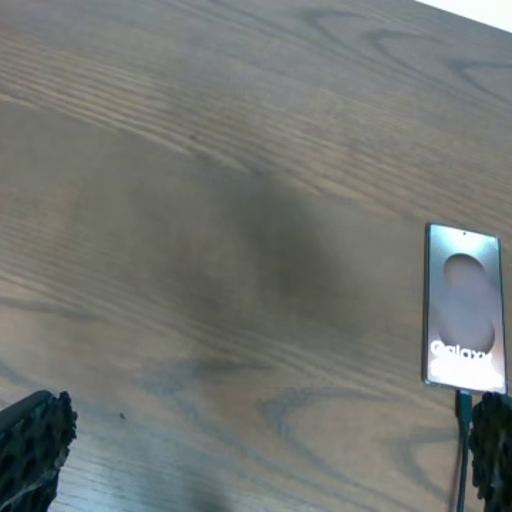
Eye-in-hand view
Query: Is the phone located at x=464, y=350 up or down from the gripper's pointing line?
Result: Move down.
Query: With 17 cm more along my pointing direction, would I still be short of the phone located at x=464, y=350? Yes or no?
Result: yes
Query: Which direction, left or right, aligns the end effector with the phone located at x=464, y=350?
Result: From what I can see, right.
